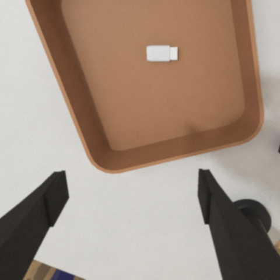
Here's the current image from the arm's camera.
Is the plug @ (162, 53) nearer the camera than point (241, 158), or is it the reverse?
the plug @ (162, 53)
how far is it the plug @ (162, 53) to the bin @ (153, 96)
about 6.5 centimeters
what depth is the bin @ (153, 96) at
about 40.9 centimeters
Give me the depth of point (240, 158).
about 44.2 centimeters
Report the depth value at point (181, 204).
about 48.3 centimeters
